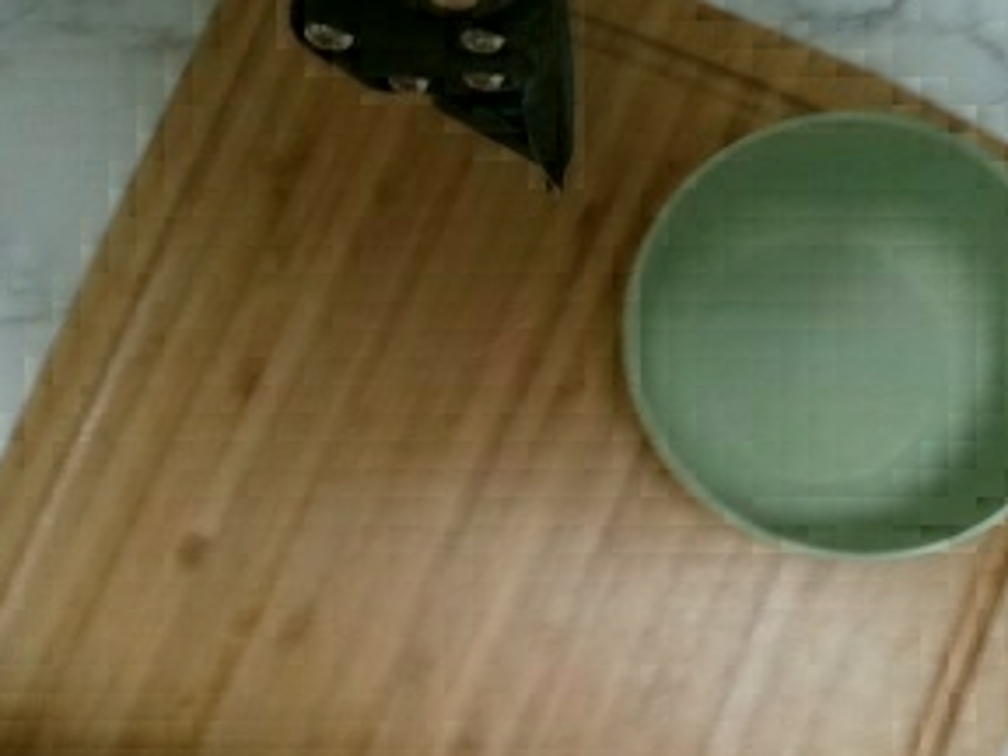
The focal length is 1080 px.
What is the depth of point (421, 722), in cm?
31.0
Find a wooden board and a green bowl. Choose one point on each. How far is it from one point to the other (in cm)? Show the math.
Wooden board: at (348, 596), depth ~ 31.4 cm
Green bowl: at (859, 313), depth ~ 31.3 cm
Gap across the image ~ 16.9 cm
Depth gap = 31.4 - 31.3 = 0.1 cm
Distance = sqrt(gap across the image**2 + depth gap**2) = sqrt(16.9**2 + 0.1**2) = 16.9 cm
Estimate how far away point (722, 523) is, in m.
0.314
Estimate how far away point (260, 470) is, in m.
0.318
